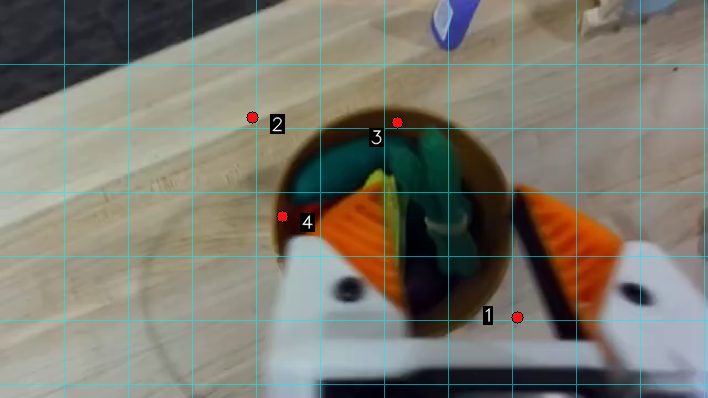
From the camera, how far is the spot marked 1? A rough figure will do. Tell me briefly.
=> About 32 cm.
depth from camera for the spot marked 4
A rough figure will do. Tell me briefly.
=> Roughly 25 cm from the viewpoint.
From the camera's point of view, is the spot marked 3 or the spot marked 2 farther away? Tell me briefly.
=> The spot marked 2, I'd say.
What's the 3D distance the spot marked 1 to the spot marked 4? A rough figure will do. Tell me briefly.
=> ~21 cm
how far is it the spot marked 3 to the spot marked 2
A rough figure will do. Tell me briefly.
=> Straight line: 15 cm.
